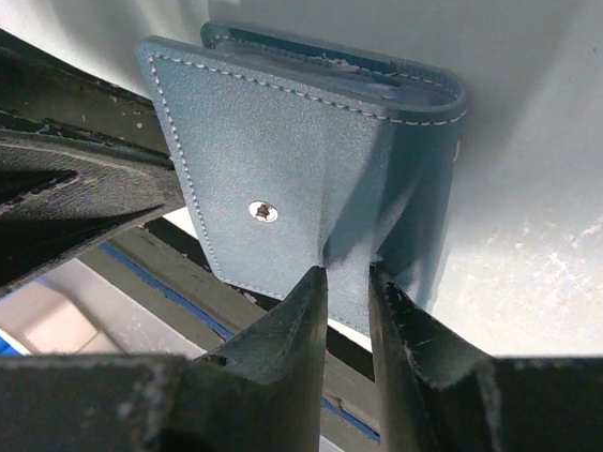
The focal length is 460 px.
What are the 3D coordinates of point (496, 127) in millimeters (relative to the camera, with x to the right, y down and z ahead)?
(44, -22, 99)

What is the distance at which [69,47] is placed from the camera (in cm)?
18.7

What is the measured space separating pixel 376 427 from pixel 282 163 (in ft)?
0.629

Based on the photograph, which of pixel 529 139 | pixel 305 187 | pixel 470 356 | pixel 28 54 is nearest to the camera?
pixel 470 356

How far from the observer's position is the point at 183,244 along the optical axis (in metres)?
0.250

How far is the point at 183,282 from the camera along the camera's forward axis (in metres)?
0.281

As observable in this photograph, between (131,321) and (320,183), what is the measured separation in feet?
1.175

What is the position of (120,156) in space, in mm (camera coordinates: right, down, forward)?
(-52, -20, 138)

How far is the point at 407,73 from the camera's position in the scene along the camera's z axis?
102mm

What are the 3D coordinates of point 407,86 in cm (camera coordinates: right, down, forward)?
(2.4, -3.2, 10.3)

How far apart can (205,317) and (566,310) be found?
0.727 ft

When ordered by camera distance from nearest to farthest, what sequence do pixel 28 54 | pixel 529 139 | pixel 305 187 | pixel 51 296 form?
pixel 529 139 → pixel 305 187 → pixel 28 54 → pixel 51 296

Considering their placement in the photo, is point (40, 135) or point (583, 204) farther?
point (40, 135)

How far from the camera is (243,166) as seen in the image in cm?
12.4

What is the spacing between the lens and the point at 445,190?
4.56 inches

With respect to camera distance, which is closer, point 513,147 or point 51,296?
point 513,147

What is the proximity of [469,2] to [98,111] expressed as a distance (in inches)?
4.66

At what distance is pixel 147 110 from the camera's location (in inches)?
6.25

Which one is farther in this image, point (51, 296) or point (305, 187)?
point (51, 296)

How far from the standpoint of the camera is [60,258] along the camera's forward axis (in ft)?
0.492

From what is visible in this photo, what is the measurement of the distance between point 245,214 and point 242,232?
1.0cm

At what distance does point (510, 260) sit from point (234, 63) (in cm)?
8.7

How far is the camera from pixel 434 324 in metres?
0.094
